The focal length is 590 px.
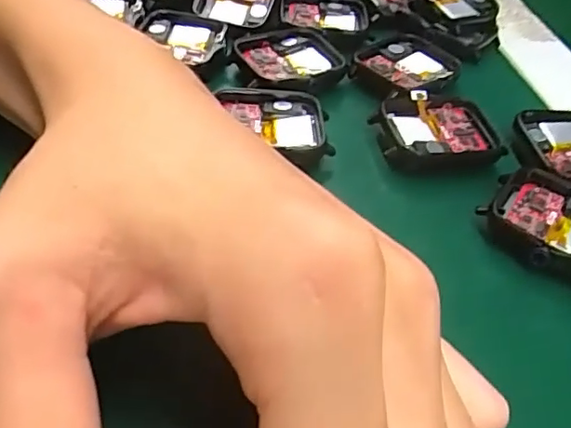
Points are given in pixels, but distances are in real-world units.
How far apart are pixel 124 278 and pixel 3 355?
0.023 meters

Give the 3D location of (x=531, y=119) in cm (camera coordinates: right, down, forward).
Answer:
(10.0, -3.8, 24.1)

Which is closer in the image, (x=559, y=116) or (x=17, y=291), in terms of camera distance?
(x=17, y=291)

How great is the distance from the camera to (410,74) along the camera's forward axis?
25.9 centimetres

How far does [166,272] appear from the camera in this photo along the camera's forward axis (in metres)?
0.102

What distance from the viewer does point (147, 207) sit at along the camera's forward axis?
0.347 feet

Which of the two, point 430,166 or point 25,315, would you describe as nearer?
point 25,315

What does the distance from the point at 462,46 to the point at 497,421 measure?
0.202 metres

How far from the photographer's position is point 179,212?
10.2cm

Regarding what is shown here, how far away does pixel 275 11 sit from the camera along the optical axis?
285mm

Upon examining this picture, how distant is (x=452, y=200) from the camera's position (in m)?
0.212

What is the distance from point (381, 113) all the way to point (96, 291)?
0.157 meters

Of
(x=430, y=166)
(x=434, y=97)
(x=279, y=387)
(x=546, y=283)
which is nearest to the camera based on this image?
(x=279, y=387)

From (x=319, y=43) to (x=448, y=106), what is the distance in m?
0.064

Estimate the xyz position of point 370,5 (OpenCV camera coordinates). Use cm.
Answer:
(4.3, -10.5, 29.8)

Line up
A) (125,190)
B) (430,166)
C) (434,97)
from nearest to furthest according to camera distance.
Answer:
(125,190) < (430,166) < (434,97)

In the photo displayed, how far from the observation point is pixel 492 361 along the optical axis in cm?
20.5

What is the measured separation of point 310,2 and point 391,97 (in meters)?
0.086

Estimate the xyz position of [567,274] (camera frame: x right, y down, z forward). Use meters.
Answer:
(0.089, 0.019, 0.188)

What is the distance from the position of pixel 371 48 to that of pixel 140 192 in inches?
7.37

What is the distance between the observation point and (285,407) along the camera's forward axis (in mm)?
86

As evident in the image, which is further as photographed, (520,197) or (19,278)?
(520,197)

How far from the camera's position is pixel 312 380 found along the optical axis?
85 mm
